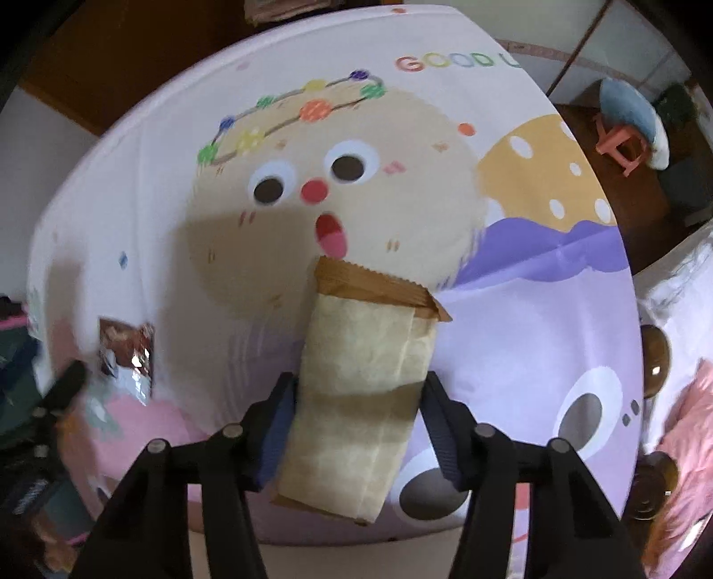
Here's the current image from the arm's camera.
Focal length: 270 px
Quick check: width of the long tan wafer pack at [370, 340]? about 50 millimeters
